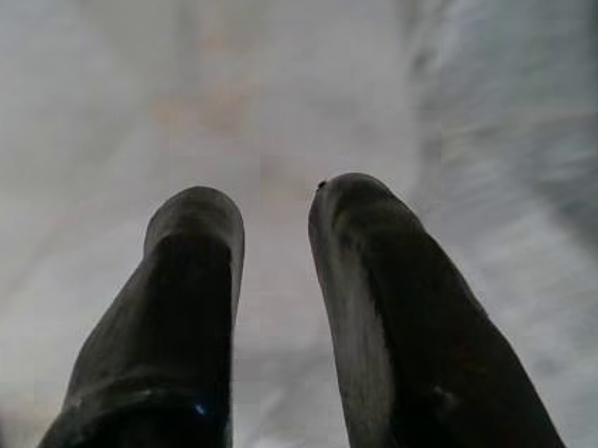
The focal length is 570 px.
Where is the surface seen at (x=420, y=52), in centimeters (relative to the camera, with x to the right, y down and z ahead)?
(15.7, -22.2, 78.2)

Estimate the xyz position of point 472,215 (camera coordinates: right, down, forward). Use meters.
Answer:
(0.220, -0.009, 0.756)

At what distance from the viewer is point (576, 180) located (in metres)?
0.845

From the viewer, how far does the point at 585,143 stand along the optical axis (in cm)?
86.2

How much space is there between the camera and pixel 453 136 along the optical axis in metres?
0.769

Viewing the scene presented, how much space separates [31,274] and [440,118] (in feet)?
1.756

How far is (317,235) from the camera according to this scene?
0.328ft

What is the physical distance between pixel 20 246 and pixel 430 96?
1.754 feet

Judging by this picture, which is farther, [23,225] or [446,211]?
[446,211]

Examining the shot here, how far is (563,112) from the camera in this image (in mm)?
857

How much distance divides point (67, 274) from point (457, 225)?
1.552 ft

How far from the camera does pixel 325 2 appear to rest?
2.487ft

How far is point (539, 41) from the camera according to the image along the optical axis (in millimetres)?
862

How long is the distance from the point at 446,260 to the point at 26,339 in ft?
2.091

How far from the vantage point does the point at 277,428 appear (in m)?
0.628

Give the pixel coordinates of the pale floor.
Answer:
[19,113]

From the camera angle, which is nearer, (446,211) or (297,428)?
(297,428)
